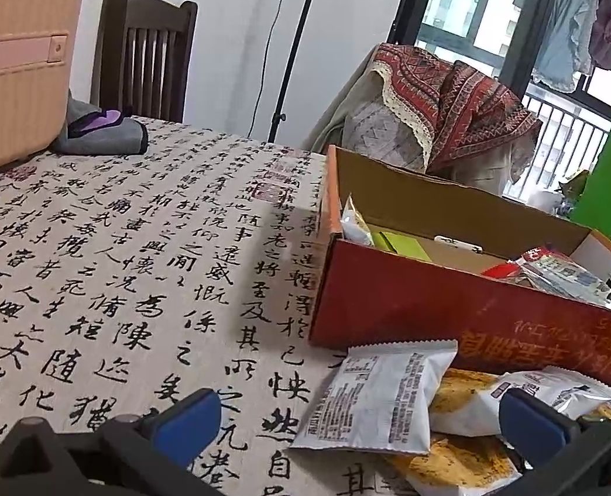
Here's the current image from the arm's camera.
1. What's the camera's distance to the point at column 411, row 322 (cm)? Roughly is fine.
24 cm
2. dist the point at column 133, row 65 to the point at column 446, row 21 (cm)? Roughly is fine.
167 cm
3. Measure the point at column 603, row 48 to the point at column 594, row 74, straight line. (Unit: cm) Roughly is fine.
68 cm
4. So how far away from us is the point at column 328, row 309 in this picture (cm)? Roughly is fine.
24 cm
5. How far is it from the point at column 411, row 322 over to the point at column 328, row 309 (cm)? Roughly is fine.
5 cm
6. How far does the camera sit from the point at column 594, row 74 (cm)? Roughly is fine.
303 cm
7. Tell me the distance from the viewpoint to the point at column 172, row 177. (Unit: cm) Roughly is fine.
45 cm
